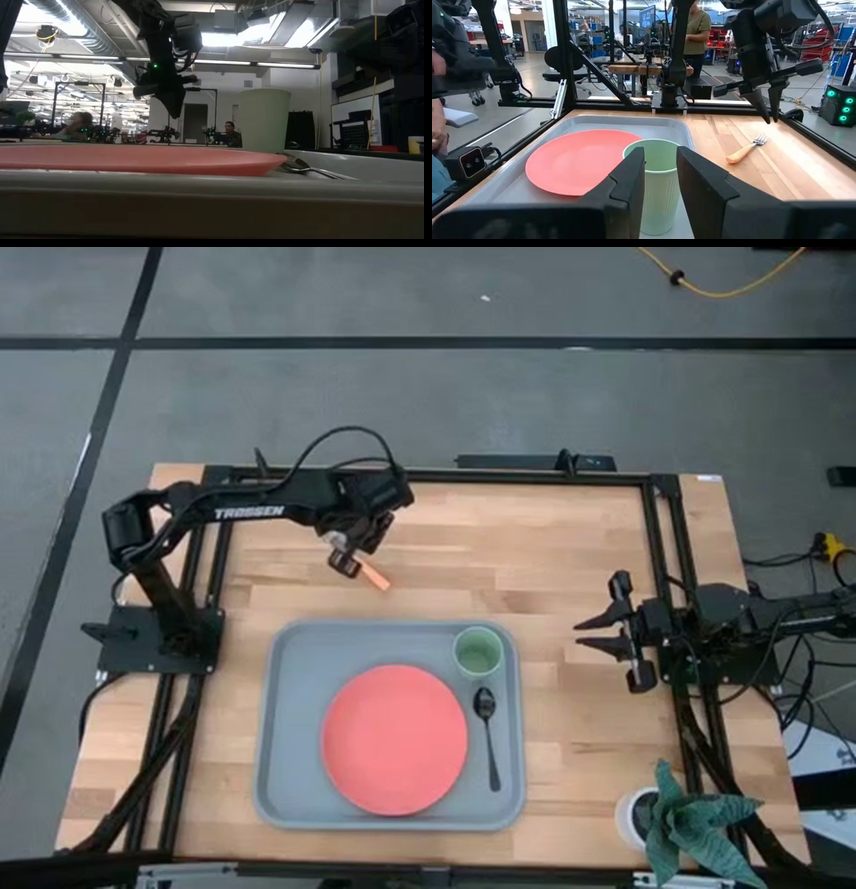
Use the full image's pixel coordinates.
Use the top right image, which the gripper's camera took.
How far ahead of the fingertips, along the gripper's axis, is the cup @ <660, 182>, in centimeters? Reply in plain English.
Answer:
To be level with the cup @ <660, 182>, the gripper must still advance 11.2 centimeters.
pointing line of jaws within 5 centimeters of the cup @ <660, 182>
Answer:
no
